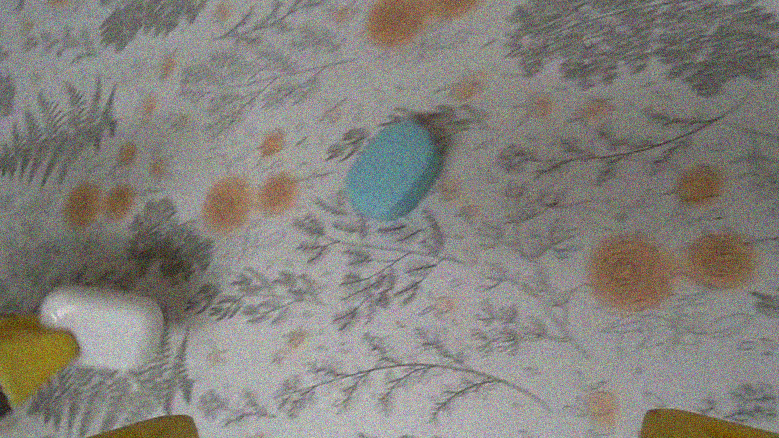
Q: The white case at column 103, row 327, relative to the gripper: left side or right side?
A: Left
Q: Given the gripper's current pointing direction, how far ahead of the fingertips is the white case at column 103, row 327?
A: 161 mm
